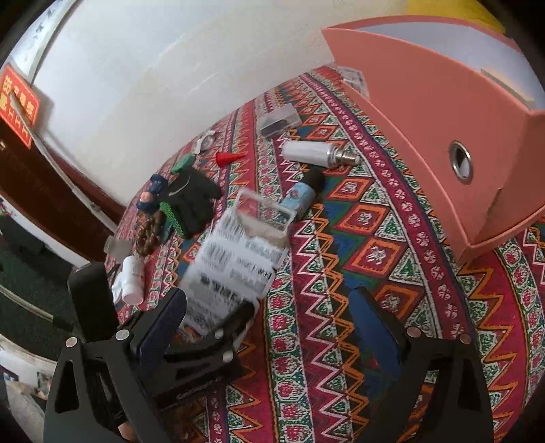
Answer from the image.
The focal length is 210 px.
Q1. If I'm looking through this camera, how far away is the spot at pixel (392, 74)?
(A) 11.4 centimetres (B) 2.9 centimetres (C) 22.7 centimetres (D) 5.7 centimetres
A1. (A)

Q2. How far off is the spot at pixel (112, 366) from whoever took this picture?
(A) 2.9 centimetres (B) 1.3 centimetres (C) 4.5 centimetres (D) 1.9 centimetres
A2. (C)

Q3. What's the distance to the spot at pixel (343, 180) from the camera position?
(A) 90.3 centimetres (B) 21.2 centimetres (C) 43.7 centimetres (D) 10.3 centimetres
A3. (B)

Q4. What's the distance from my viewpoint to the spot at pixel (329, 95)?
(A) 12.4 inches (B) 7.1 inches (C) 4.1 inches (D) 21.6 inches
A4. (A)

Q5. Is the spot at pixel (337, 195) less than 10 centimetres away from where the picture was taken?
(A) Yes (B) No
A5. (B)

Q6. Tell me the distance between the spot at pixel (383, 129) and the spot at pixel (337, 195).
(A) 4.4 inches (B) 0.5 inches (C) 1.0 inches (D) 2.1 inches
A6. (A)

